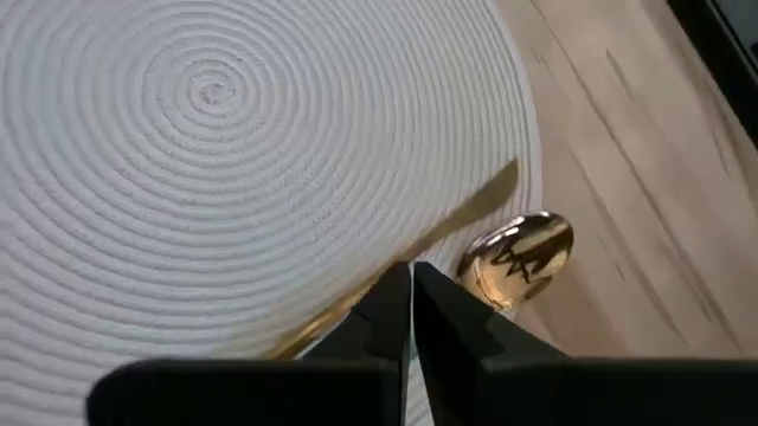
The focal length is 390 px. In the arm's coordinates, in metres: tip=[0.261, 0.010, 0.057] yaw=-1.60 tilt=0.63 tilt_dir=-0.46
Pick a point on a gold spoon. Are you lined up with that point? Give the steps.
Gold spoon: at (521, 250)
Where the gripper would land if it went straight down: (354, 285)
Error right in the image ≈ 0.084 m
Error up in the image ≈ 0.018 m
Image right, in the arm's axes = (cos(yaw), sin(yaw)) = (cos(-1.60), sin(-1.60)) = (-0.029, -1.000)
Image up, in the arm's axes = (-sin(yaw), cos(yaw)) = (1.000, -0.029)
Move = error right × image right + error up × image up = 0.084 × (-0.029, -1.000) + 0.018 × (1.000, -0.029) = (0.016, -0.085) m
New position = tip + move = (0.261, 0.010) + (0.016, -0.085) = (0.277, -0.075) m
Length of the move = √(0.016² + (-0.085)²) = 0.086 m
Lined up (within 0.02 m)? 0.086 ≥ 0.02, so no
